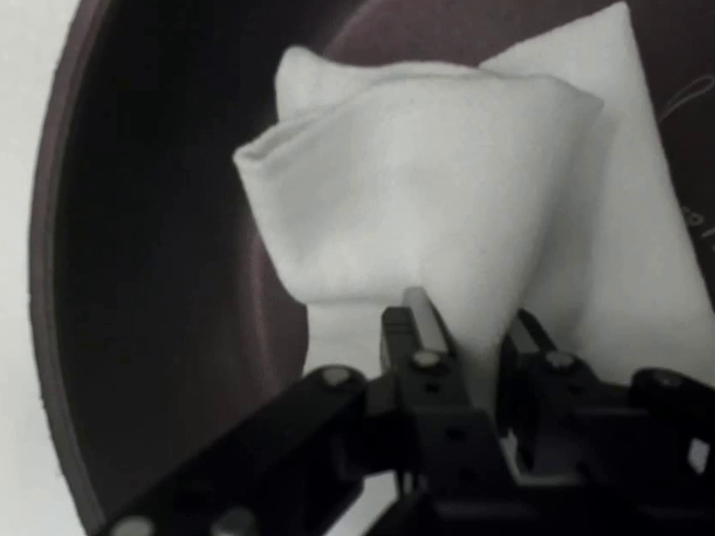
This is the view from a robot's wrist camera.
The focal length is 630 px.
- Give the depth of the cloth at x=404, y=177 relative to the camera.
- 6.2 inches
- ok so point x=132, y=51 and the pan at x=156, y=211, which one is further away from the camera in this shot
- the pan at x=156, y=211
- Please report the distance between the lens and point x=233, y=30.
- 6.8 inches
